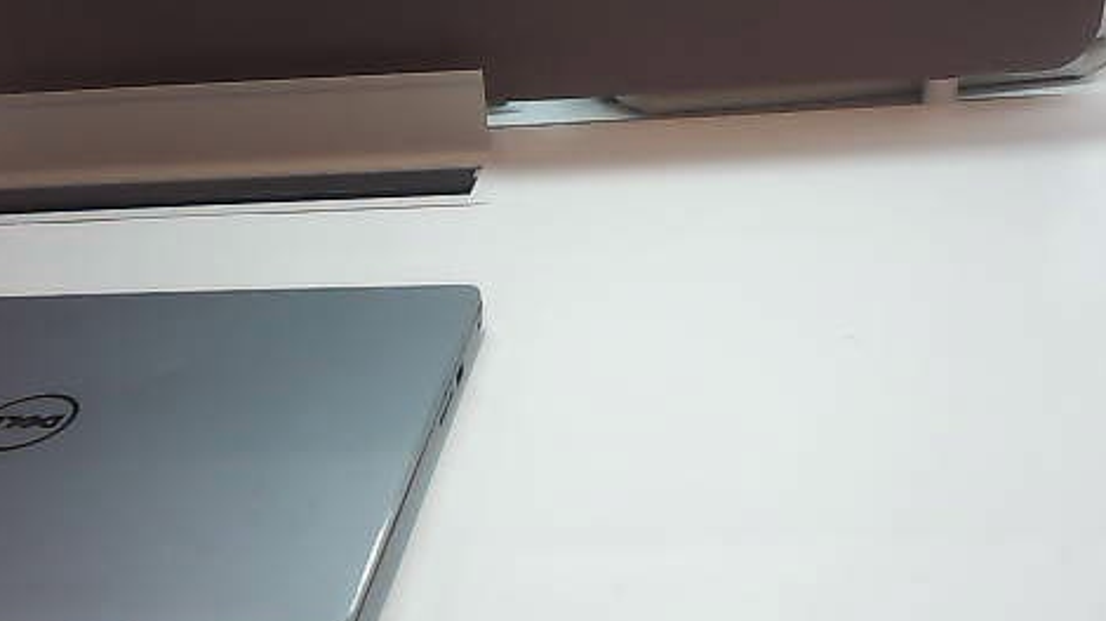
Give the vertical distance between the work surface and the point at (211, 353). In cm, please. Its height is 2 centimeters.
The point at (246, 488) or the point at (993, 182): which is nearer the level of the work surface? It's the point at (993, 182).
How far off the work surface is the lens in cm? It's 24 centimeters up.
